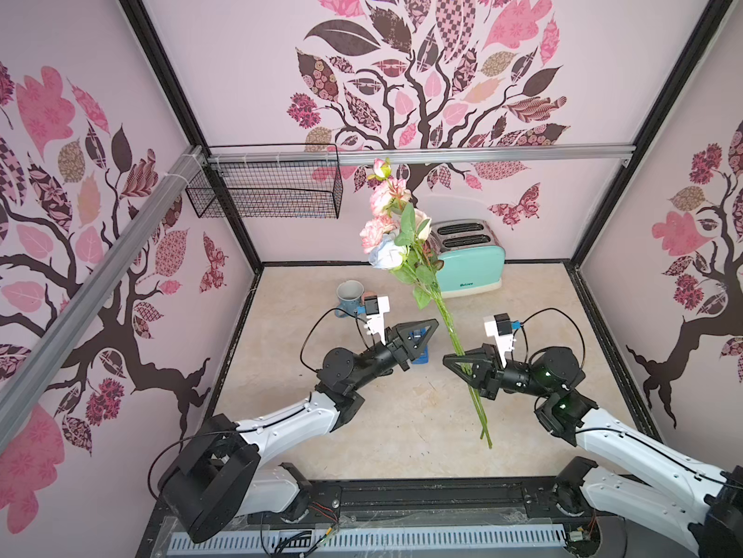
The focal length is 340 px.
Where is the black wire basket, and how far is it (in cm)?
(215, 190), 98.0 cm
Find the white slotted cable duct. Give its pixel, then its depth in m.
(207, 544), 0.710 m
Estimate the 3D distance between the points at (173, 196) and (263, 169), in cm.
24.0
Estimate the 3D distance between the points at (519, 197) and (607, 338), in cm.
53.7
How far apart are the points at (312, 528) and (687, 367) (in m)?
0.94
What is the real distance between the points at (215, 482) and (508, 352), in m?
0.49
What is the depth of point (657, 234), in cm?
89.4
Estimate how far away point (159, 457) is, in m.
0.43
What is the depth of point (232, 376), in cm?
96.1
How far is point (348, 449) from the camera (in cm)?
83.1
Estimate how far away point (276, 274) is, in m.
1.21
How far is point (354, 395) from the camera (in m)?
0.63
